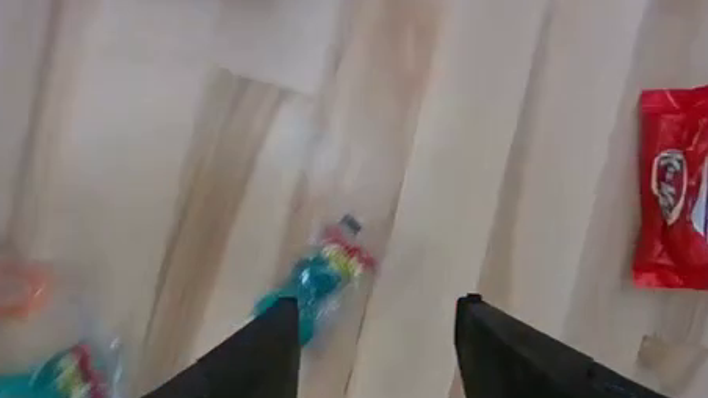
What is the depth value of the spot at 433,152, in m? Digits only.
0.215
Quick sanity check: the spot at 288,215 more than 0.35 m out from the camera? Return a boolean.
false
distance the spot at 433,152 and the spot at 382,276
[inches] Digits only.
2.2
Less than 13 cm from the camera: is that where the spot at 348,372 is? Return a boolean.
false
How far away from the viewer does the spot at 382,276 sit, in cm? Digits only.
21.2
